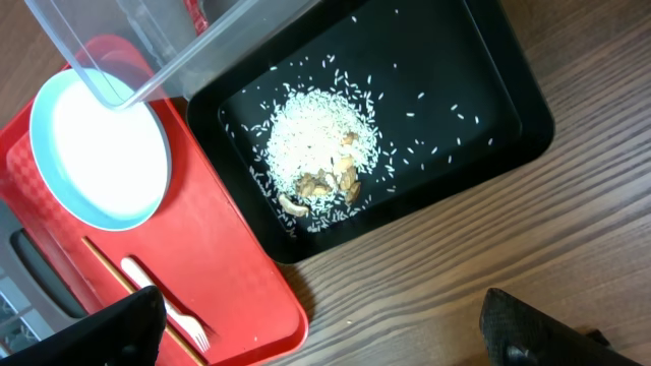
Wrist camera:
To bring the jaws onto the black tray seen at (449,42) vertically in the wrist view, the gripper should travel 6.4 cm up.
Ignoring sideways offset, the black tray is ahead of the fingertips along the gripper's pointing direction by 22.7 cm.
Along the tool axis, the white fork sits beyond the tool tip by 23.6 cm.
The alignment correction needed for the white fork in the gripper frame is 17.4 cm left and 27.1 cm down.
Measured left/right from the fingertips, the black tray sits 10.4 cm right.
